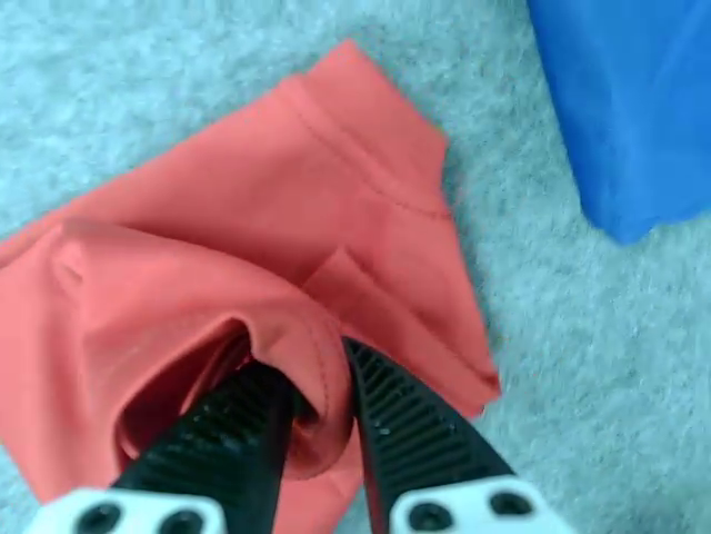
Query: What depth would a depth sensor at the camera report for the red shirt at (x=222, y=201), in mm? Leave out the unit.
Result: 165
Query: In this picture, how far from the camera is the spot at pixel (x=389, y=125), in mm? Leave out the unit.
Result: 172
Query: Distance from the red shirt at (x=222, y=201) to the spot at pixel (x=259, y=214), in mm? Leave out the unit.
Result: 12
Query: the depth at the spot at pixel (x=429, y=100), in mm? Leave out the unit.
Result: 180
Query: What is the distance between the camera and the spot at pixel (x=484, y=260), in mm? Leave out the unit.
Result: 194
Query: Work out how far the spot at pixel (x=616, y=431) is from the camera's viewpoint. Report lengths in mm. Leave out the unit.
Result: 214
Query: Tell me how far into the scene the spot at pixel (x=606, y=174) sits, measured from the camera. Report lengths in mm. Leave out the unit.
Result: 166
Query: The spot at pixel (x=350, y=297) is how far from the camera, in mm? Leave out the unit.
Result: 175
